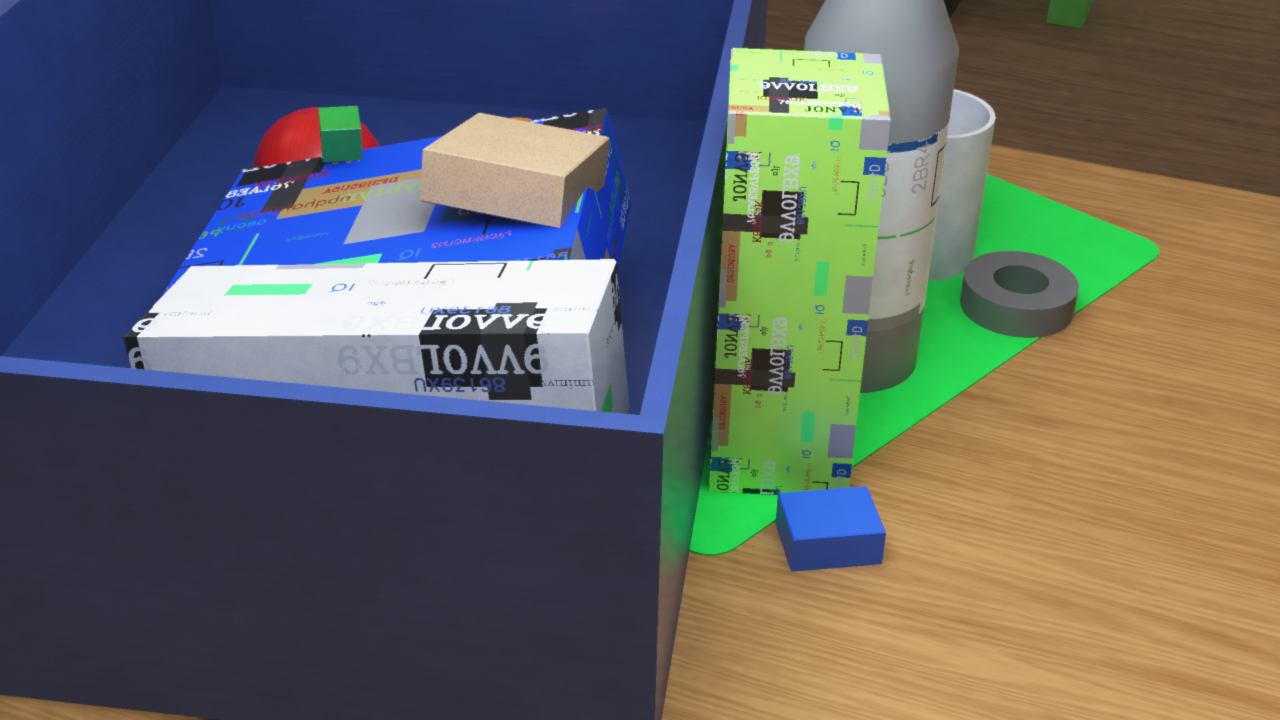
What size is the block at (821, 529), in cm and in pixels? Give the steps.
Actual size: about 4.9 cm
Endpoints: (778, 533), (882, 524)
Apparent size = sqrt((882 - 778)^2 + (533 - 524)^2) = 104 px
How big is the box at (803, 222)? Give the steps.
Actual size: about 21.5 cm
Endpoints: (790, 491), (812, 51)
Apparent size = sqrt((812 - 790)^2 + (491 - 51)^2) = 441 px
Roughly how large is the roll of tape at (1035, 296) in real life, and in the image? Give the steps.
Actual size: about 6.4 cm
Endpoints: (962, 284), (1075, 303)
Apparent size = sqrt((1075 - 962)^2 + (303 - 284)^2) = 115 px
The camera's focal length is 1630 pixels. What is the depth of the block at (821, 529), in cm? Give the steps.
Distance from the camera = focal length * actual size / apparent size = 1630 * 4.9 / 104 = 76.8 cm
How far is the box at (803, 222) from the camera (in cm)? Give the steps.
Distance from the camera = focal length * actual size / apparent size = 1630 * 21.5 / 441 = 79.5 cm
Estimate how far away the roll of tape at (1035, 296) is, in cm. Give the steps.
Distance from the camera = focal length * actual size / apparent size = 1630 * 6.4 / 115 = 90.7 cm
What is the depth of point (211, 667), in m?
0.665
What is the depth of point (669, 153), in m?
1.109
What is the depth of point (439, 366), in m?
0.645
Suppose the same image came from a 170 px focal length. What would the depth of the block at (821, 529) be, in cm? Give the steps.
Distance from the camera = focal length * actual size / apparent size = 170 * 4.9 / 104 = 8.0 cm
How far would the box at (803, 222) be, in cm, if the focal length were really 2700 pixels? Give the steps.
Distance from the camera = focal length * actual size / apparent size = 2700 * 21.5 / 441 = 131.6 cm
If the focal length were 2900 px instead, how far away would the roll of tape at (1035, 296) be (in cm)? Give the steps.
Distance from the camera = focal length * actual size / apparent size = 2900 * 6.4 / 115 = 161.4 cm
